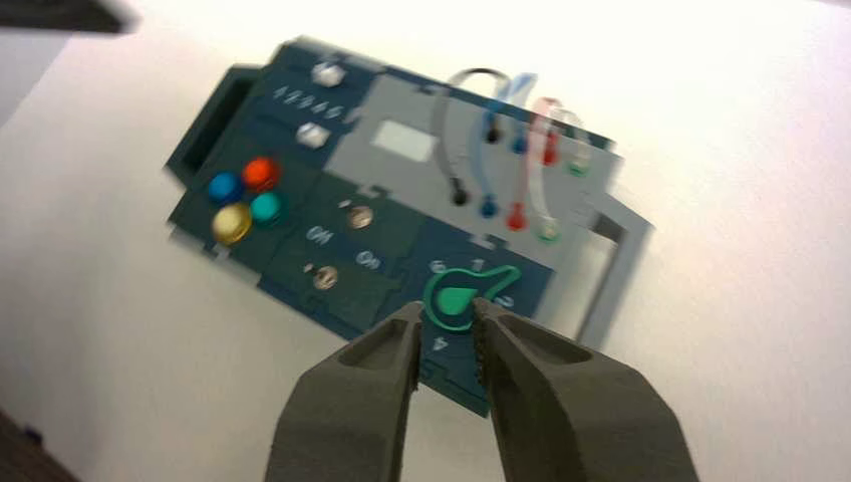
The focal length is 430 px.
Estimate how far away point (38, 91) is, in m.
0.585
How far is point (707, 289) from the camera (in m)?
0.352
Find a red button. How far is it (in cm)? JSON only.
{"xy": [261, 173], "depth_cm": 34.9}
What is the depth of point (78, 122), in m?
0.551
